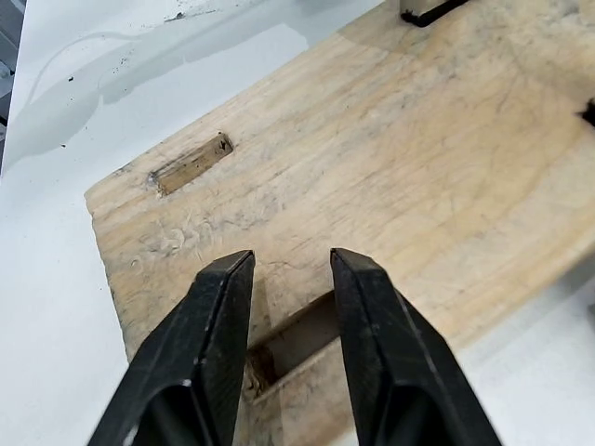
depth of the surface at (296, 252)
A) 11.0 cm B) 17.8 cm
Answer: A
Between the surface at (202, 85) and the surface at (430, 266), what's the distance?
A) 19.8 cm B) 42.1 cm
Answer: A
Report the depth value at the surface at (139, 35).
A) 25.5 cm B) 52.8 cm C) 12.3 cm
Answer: A
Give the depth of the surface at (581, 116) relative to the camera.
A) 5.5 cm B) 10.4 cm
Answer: B
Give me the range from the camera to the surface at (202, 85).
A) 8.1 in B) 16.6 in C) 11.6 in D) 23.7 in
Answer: A
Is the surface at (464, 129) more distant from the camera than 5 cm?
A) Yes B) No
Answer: A
